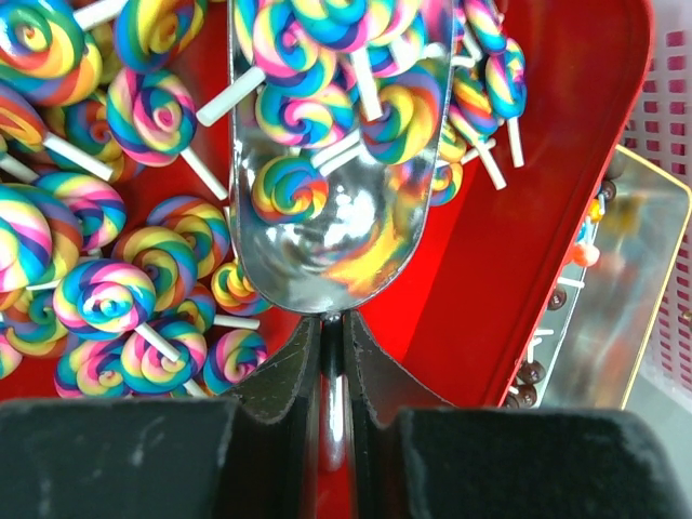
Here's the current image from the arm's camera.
> At what distance from the camera does the spot at pixel (275, 134) appear?
4 inches
> which of the spot at pixel (639, 254) and the spot at pixel (62, 247) does the camera see from farther away
The spot at pixel (639, 254)
> How much more distant than the spot at pixel (45, 66) is the spot at pixel (451, 296)?
4 inches
> Depth estimate for the spot at pixel (495, 224), please.
7 inches
> Guess how far the spot at pixel (664, 308) is from the lens.
10 inches
